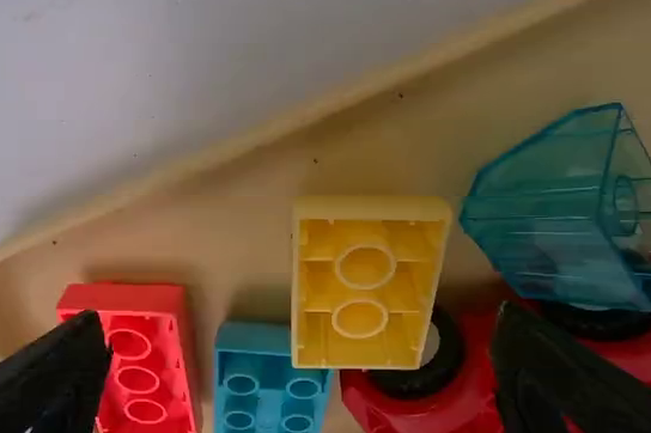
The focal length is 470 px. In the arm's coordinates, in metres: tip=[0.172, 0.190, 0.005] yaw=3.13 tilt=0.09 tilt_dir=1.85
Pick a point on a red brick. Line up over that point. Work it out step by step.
Red brick: pixel (144, 361)
Going straight down, the gripper lands at: (297, 288)
Offset right in the picture ~ -0.045 m
Offset up in the picture ~ -0.042 m
Picture right, in the arm's axes = (cos(yaw), sin(yaw)) = (cos(3.13), sin(3.13)) = (-1.000, 0.012)
Picture up, in the arm's axes = (-sin(yaw), cos(yaw)) = (-0.012, -1.000)
Move = offset right * picture right + offset up * picture up = -0.045 * (-1.000, 0.012) + (-0.042) * (-0.012, -1.000) = (0.046, 0.041) m
New position = tip + move = (0.172, 0.190) + (0.046, 0.041) = (0.218, 0.231) m
Length of the move = sqrt(0.046**2 + 0.041**2) = 0.062 m
Lined up already (within 0.02 m)? 0.062 >= 0.02, so no
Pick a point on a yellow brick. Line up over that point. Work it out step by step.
Yellow brick: pixel (370, 284)
Going straight down, the gripper lands at: (297, 288)
Offset right in the picture ~ 0.017 m
Offset up in the picture ~ 0.000 m
Picture right, in the arm's axes = (cos(yaw), sin(yaw)) = (cos(3.13), sin(3.13)) = (-1.000, 0.012)
Picture up, in the arm's axes = (-sin(yaw), cos(yaw)) = (-0.012, -1.000)
Move = offset right * picture right + offset up * picture up = 0.017 * (-1.000, 0.012) + 0.000 * (-0.012, -1.000) = (-0.017, 0.000) m
New position = tip + move = (0.172, 0.190) + (-0.017, 0.000) = (0.155, 0.190) m
Length of the move = sqrt((-0.017)**2 + 0.000**2) = 0.017 m
Lined up already (within 0.02 m)? 0.017 < 0.02, so yes
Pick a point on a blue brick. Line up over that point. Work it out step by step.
Blue brick: pixel (268, 386)
Going straight down, the gripper lands at: (297, 288)
Offset right in the picture ~ -0.008 m
Offset up in the picture ~ -0.041 m
Picture right, in the arm's axes = (cos(yaw), sin(yaw)) = (cos(3.13), sin(3.13)) = (-1.000, 0.012)
Picture up, in the arm's axes = (-sin(yaw), cos(yaw)) = (-0.012, -1.000)
Move = offset right * picture right + offset up * picture up = -0.008 * (-1.000, 0.012) + (-0.041) * (-0.012, -1.000) = (0.008, 0.041) m
New position = tip + move = (0.172, 0.190) + (0.008, 0.041) = (0.180, 0.231) m
Length of the move = sqrt(0.008**2 + 0.041**2) = 0.042 m
Lined up already (within 0.02 m)? 0.042 >= 0.02, so no
